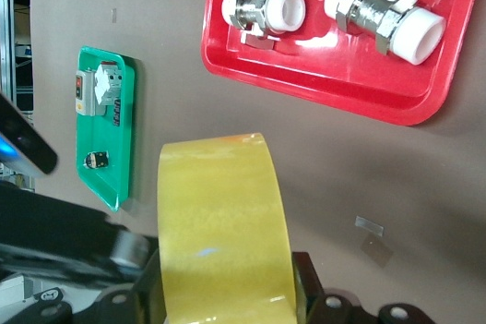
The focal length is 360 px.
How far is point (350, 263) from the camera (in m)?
0.384
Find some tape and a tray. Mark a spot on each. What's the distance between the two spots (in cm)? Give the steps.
Tape: pixel (223, 234), depth: about 13.6 cm
Tray: pixel (319, 64), depth: about 39.1 cm
Gap across the image: about 14.2 cm
Depth gap = 39.1 - 13.6 = 25.5 cm
Total distance = sqrt(gap across the image^2 + depth gap^2) = sqrt(14.2^2 + 25.5^2) = 29.2 cm
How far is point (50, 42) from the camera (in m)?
1.102
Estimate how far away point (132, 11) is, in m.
0.696
